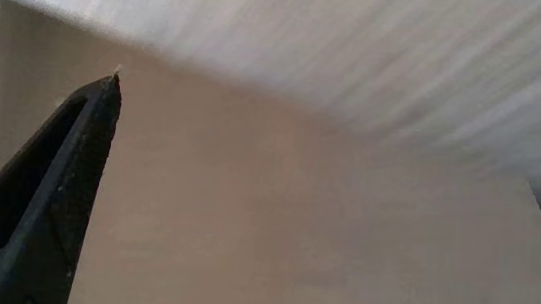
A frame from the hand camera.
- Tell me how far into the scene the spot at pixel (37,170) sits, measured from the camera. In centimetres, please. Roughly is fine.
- 9 centimetres
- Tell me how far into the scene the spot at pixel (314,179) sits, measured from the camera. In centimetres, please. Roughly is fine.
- 36 centimetres
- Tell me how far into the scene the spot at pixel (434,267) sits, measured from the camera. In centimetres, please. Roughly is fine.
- 30 centimetres
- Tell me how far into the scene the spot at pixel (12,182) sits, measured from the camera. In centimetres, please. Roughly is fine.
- 9 centimetres
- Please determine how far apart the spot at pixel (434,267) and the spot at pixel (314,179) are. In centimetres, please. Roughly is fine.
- 10 centimetres
